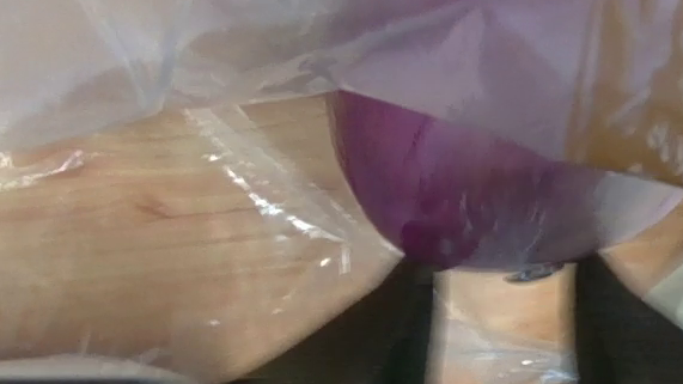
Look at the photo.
Input: Which has more distance from the camera: the purplish onion near (488, 193) or the spot at pixel (480, 342)?
Output: spot at pixel (480, 342)
Input: Measured from the camera, is the spot at pixel (56, 217) farther than the spot at pixel (409, 303)?
Output: yes
Input: How far back from the lens is the spot at pixel (217, 269) (centimeters)?
Output: 19.8
Input: If I drew a straight line from the purplish onion near (488, 193) to the spot at pixel (409, 303), how long would it be (centimeters)?
Output: 2.6
